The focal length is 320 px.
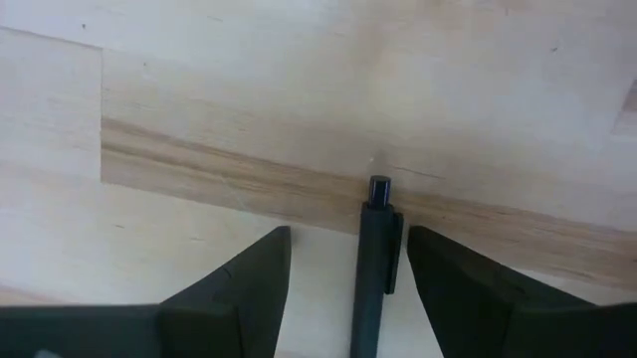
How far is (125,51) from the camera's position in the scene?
96mm

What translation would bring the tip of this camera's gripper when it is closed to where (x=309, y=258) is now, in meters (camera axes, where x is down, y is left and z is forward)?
(0.008, 0.014, 0.001)

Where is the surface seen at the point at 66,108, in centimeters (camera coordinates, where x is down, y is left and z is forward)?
(-2.3, 8.0, 10.2)

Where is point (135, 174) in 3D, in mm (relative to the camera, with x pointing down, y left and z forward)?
(-2, 60, 106)

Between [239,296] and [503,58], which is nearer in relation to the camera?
[239,296]

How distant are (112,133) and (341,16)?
3.14 inches

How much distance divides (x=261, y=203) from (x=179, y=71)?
0.05 meters

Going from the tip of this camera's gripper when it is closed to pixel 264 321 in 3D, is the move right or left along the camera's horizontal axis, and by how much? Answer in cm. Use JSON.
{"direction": "left", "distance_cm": 2.3}

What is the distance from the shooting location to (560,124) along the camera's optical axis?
0.308 ft

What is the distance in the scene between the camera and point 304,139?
100 millimetres

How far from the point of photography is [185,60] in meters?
0.10

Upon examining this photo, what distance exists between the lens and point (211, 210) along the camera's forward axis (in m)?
0.11

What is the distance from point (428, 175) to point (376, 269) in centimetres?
3.4

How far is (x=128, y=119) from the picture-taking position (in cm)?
10.2

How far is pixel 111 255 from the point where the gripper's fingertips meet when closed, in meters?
0.09

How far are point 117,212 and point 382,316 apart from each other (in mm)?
99

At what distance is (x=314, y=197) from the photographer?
10.4 centimetres

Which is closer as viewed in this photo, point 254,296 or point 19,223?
point 254,296

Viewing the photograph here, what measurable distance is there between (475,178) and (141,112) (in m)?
0.11

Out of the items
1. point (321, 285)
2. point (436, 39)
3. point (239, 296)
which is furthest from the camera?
point (321, 285)

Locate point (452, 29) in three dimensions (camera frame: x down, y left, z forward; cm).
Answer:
(-4.2, -3.7, 8.9)

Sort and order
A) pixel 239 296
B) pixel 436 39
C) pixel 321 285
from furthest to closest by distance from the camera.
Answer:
1. pixel 321 285
2. pixel 436 39
3. pixel 239 296

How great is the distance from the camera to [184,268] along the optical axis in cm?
11.5

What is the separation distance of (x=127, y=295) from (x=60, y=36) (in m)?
0.09

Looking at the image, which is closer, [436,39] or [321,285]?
[436,39]

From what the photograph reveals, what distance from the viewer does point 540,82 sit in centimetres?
9.1

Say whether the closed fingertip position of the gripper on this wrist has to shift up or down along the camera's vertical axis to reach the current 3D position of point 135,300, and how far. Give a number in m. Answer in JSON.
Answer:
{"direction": "down", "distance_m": 0.026}
